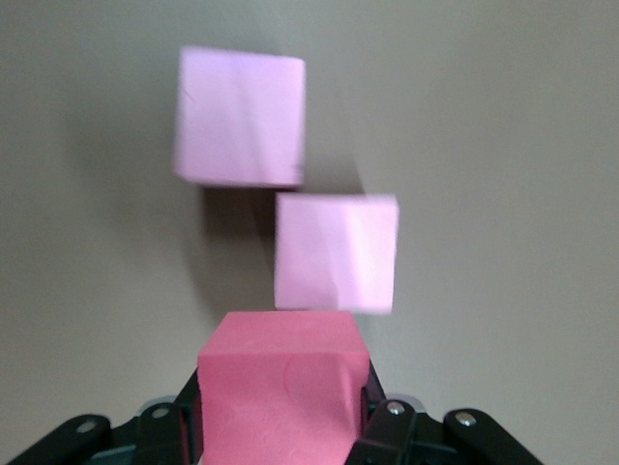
Depth check: is the red cube @ (282, 387) in front of the surface at (225, 133) from the camera's point of view?
yes
Estimate depth: the surface at (355, 25). Give it in inches. Round it.
10 in
distance from camera to the surface at (564, 210)? Give it in inches. Round it.
11 in
How much distance separates the camera from the surface at (276, 92)? Give it in inches. Round it.
7 in
What's the straight distance from the surface at (355, 25) over to the red cube @ (282, 387)? Give it in inches. Round it.
9 in
What's the camera depth reading for the surface at (352, 103)? Give it in inches. Round it.
10 in
Give me the depth of the surface at (387, 337). Give it in inches. Round it.
10 in
